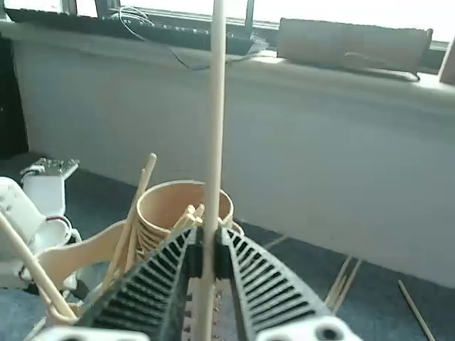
How wide is the long brown box, so I know how far to open the claw, in millimetres? Format: JSON
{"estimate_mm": 53}
How long is the long brown box at its longest point, in millimetres? Format: JSON
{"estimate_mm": 184}
Tell me the distance from the viewpoint to the long brown box. (Unit: millimetres) Format: JSON
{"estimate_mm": 425}
